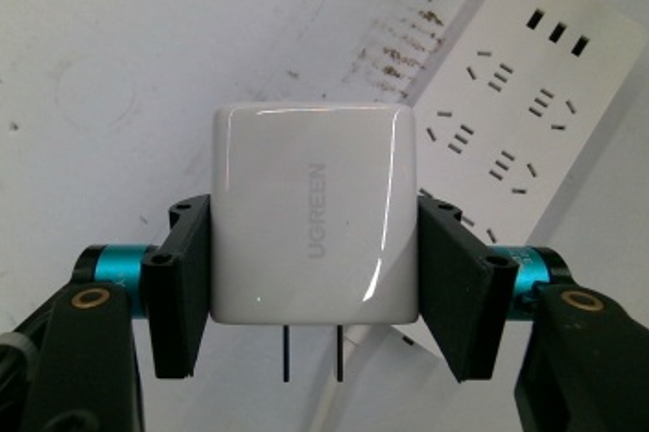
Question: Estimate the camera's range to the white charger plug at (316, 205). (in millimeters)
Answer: 81

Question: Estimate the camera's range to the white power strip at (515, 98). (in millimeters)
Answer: 213

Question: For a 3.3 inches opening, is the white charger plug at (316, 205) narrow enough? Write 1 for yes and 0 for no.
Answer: 1

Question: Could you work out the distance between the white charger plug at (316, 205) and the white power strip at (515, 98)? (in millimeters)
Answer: 190

